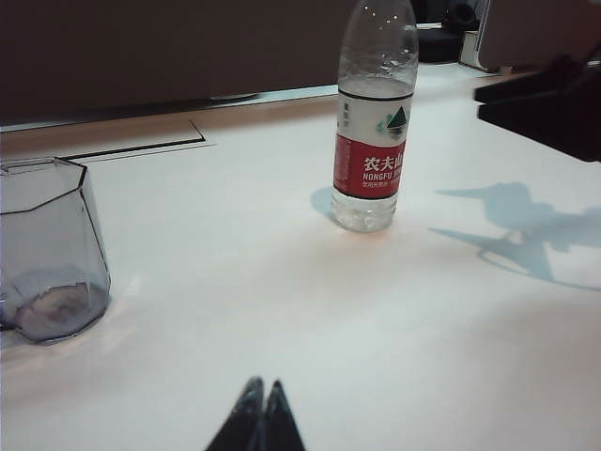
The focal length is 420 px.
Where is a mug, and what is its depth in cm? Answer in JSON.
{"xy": [47, 255], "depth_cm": 25.2}
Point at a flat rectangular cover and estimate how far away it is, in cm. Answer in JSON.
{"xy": [122, 142], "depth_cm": 58.1}
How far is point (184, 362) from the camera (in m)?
0.276
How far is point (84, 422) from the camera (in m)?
0.240
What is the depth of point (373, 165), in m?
0.371
